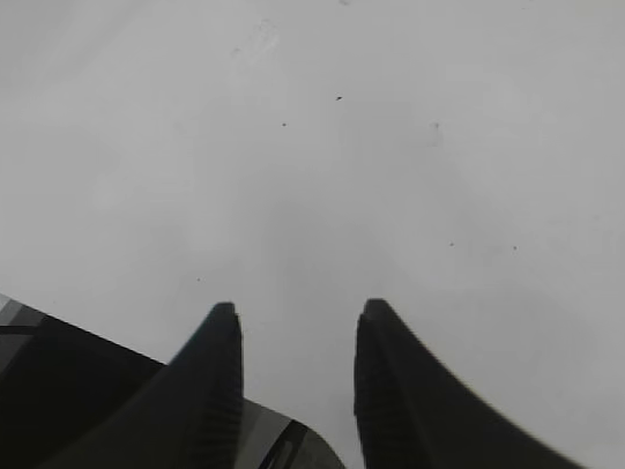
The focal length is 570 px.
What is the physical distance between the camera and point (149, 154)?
323 millimetres

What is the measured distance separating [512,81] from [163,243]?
215 millimetres

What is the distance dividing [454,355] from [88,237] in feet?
0.738

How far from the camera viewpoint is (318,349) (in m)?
0.340

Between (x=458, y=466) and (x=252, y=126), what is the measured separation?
26.8 cm

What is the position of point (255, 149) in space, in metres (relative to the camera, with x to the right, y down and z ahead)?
(-0.032, -0.048, 0.318)

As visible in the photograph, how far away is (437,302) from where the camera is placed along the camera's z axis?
0.328 metres

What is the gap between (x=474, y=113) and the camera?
1.000ft

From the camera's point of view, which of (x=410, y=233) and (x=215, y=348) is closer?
(x=215, y=348)

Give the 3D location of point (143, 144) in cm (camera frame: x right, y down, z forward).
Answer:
(-9.7, -5.1, 32.2)

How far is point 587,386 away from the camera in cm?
33.1

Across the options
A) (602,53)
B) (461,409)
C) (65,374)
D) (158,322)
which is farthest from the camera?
(65,374)

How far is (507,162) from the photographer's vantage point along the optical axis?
0.309m

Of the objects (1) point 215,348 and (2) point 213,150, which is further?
(2) point 213,150

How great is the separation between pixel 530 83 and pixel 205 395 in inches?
10.75

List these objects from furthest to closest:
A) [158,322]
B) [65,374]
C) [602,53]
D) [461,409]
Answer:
[65,374]
[158,322]
[602,53]
[461,409]

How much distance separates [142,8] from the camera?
12.04 inches

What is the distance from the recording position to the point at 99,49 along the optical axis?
12.28 inches

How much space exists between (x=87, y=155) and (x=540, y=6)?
0.856ft

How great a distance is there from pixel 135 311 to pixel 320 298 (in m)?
0.112

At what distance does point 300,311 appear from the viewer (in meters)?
0.336

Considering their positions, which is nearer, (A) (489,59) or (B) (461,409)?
(B) (461,409)

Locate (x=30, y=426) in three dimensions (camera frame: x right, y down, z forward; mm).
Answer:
(-317, 216, 651)
